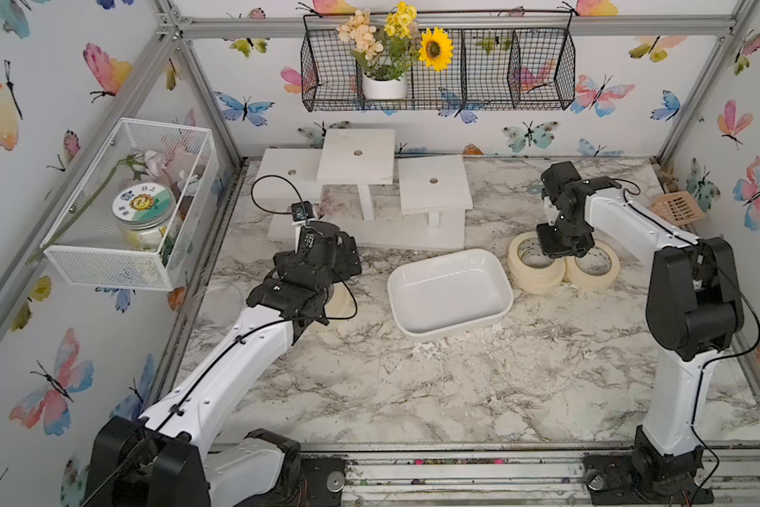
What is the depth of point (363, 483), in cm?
75.9
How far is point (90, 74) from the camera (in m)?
0.771
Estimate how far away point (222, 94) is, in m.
1.108
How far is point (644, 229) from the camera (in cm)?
60.0
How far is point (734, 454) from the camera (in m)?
0.793
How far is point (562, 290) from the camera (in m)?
0.988
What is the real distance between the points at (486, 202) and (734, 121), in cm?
57.5
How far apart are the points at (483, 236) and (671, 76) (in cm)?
58.2
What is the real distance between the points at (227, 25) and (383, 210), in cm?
52.4
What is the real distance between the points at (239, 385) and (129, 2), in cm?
77.2
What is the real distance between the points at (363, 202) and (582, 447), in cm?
65.0
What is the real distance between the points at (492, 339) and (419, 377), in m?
0.166
